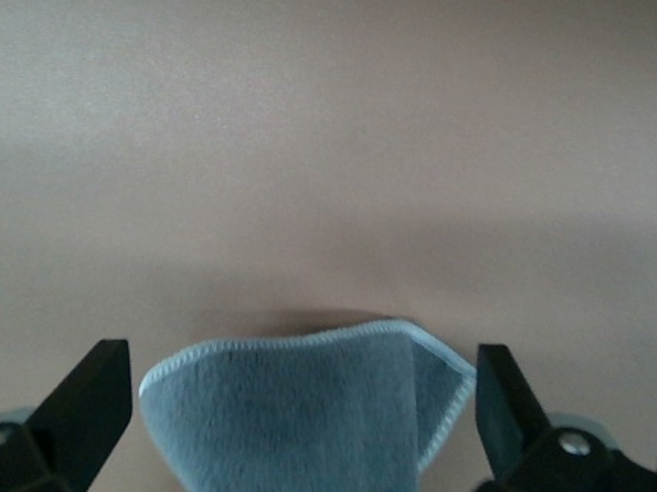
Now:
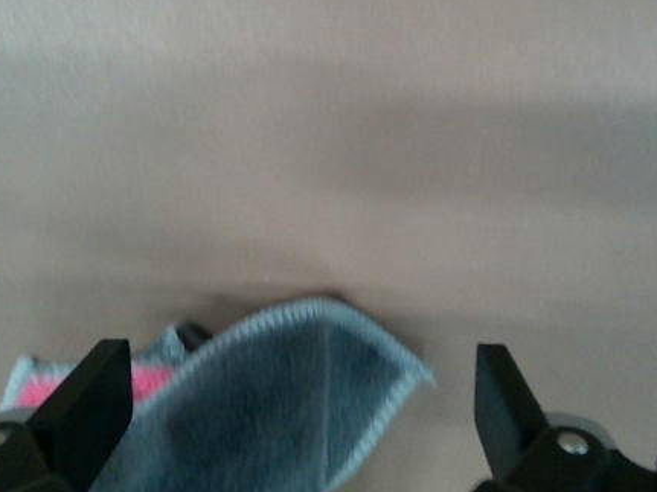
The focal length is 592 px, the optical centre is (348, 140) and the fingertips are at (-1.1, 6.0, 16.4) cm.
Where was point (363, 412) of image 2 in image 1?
[437, 409]
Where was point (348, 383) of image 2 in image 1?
[425, 387]
